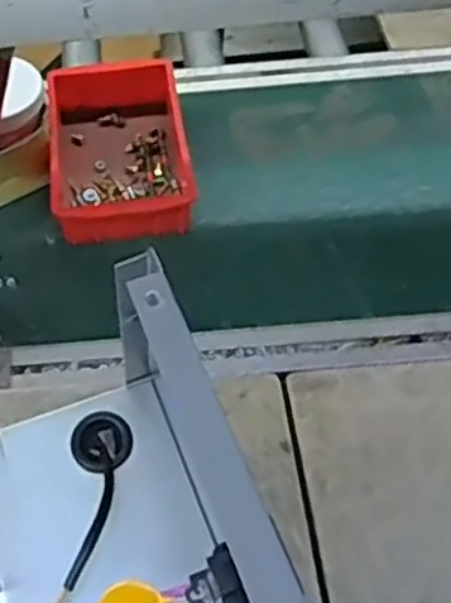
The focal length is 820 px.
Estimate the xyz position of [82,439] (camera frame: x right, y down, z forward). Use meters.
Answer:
(-0.072, 0.067, 0.423)

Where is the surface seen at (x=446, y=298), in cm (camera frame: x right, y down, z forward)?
(19.5, -0.6, 77.7)

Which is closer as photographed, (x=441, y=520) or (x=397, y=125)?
(x=441, y=520)

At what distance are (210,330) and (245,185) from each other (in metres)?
0.170

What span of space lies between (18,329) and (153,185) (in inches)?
7.59

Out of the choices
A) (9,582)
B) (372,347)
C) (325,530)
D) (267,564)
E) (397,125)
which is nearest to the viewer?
(267,564)

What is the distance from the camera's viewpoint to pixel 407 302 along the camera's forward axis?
77.2 cm

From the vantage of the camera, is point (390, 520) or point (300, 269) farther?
point (300, 269)

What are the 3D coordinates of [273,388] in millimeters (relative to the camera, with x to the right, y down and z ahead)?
(37, 68, 710)

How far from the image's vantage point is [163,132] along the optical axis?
2.743 ft

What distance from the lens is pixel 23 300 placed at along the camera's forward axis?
74.4 centimetres

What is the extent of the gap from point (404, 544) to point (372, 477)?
1.99 inches

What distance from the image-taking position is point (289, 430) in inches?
27.28

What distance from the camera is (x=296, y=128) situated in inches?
34.38

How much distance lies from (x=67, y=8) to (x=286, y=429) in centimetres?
39.5

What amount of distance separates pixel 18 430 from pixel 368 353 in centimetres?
37.9

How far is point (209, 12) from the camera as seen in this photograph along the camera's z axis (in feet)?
1.438

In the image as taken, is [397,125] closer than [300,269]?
No

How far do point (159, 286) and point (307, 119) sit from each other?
608 mm

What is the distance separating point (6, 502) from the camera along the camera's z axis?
1.343ft

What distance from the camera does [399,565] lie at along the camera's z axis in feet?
2.127

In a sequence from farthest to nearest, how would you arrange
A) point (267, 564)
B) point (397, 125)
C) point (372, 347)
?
point (397, 125), point (372, 347), point (267, 564)

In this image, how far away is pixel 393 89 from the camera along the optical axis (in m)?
0.895
